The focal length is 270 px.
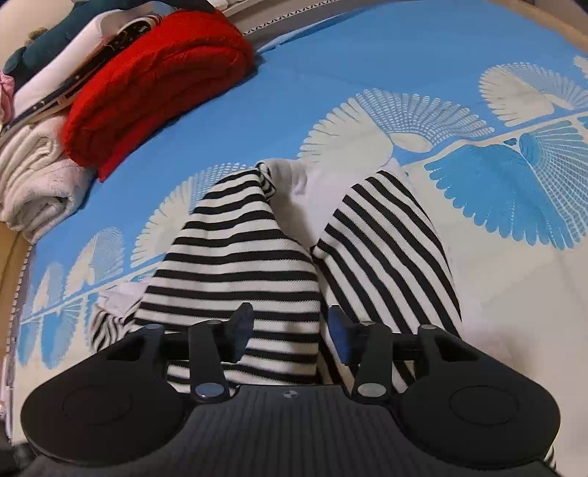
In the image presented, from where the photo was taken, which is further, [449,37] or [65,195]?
[65,195]

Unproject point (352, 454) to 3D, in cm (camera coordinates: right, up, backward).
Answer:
(1.1, -3.7, -3.9)

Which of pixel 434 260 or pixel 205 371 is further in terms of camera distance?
pixel 434 260

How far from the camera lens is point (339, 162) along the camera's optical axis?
0.320 m

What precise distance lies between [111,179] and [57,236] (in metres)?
0.330

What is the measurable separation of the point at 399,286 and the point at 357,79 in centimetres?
36.4

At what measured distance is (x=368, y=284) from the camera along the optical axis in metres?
0.223

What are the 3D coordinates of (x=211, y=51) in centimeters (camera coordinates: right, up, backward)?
(-18.0, 42.7, -46.5)

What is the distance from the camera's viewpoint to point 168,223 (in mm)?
403

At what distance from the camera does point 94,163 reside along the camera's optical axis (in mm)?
618

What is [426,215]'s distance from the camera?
223 millimetres

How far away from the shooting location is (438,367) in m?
0.061

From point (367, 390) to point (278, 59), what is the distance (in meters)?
0.701

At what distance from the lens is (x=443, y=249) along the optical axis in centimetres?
20.9

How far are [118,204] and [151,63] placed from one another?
32.6 cm

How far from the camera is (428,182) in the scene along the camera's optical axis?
0.261m

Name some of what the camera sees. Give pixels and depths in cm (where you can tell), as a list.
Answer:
- cream folded towel (40, 187)
- folded red blanket (154, 95): 51.9 cm
- blue sheet (301, 92): 43.3 cm
